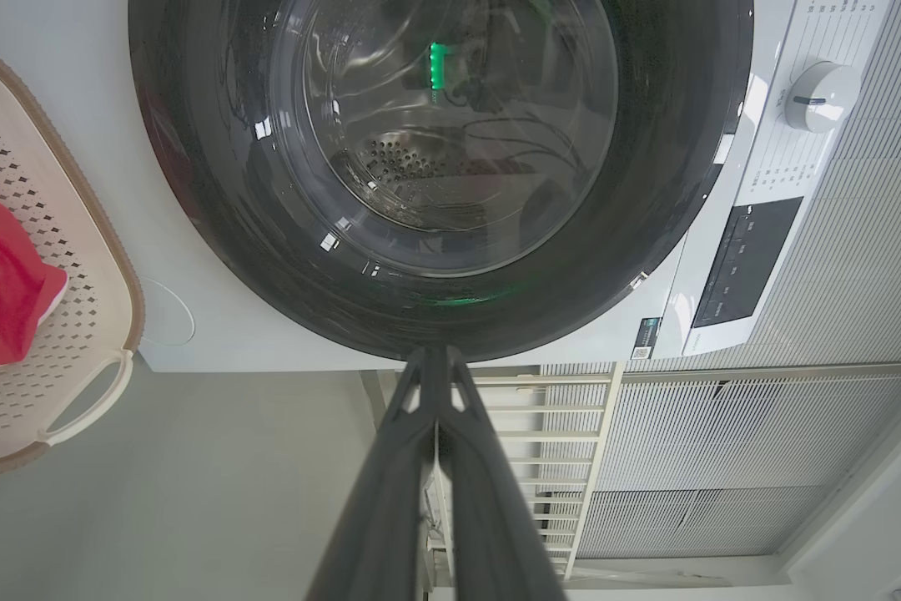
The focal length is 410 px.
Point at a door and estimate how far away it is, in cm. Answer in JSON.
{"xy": [651, 208], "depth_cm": 36.7}
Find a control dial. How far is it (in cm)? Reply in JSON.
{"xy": [813, 96], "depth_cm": 33.5}
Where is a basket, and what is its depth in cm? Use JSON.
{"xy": [109, 283], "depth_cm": 40.4}
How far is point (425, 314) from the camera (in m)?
0.445
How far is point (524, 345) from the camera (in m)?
0.445
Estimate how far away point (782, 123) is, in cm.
36.4
